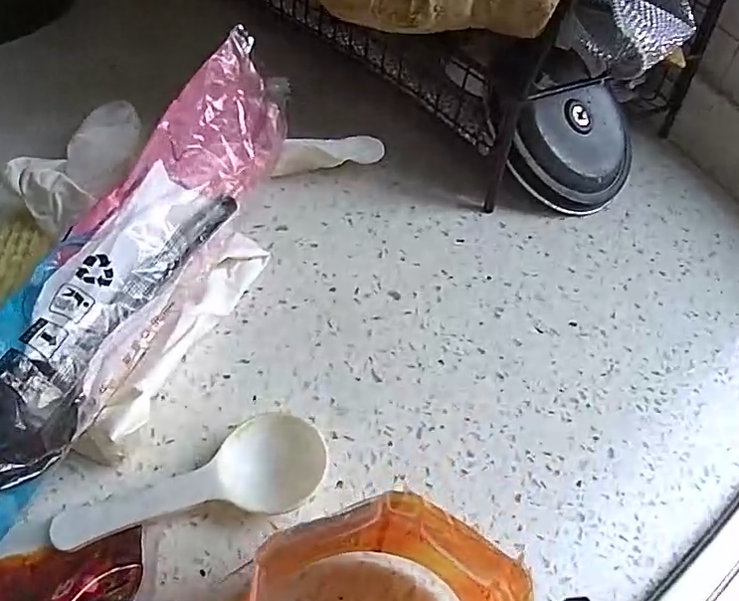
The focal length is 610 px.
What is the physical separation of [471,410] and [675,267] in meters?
0.126

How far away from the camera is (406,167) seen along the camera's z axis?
0.260 meters

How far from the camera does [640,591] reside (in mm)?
154

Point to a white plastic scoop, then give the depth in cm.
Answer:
(235, 482), 15.7 cm

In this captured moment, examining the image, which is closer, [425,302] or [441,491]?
[441,491]

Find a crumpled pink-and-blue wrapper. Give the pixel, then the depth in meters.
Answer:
(26, 402), 0.128 meters

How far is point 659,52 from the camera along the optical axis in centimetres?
20.5

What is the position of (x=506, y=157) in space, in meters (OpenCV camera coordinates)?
(0.052, -0.056, 0.225)

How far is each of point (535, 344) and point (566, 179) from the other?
7.7 centimetres

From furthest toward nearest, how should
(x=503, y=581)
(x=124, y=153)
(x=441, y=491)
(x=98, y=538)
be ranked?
(x=124, y=153)
(x=441, y=491)
(x=98, y=538)
(x=503, y=581)

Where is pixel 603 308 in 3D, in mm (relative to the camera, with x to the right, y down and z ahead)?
(89, 0, 221)

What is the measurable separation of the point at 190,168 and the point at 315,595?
12.5cm

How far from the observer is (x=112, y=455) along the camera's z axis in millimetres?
156

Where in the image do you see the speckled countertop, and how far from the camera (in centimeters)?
(543,322), 21.3 centimeters

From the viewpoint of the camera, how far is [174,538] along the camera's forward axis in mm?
153

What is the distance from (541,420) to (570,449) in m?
0.013

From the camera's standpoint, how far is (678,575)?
0.154 meters

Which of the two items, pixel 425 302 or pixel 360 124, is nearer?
pixel 425 302

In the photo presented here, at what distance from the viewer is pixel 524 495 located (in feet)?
0.561

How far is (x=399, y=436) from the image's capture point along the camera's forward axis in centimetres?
18.0
